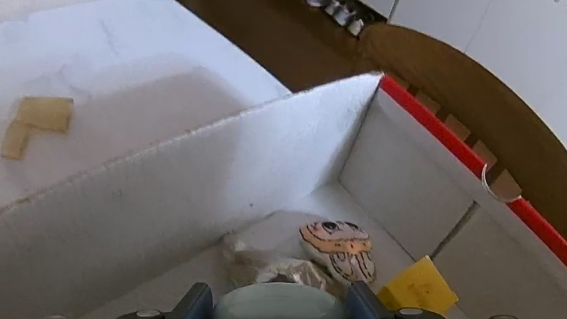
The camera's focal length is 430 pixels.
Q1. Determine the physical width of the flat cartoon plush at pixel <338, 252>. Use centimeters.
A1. ~4.4 centimeters

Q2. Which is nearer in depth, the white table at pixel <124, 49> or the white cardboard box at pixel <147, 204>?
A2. the white cardboard box

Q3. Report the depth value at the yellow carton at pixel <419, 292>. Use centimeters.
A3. ~21.2 centimeters

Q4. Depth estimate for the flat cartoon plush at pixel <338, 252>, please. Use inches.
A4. ~10.7 inches

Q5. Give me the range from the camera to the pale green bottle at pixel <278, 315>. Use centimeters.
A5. ~12.5 centimeters

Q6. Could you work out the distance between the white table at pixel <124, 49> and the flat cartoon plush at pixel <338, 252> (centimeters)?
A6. ~31.5 centimeters

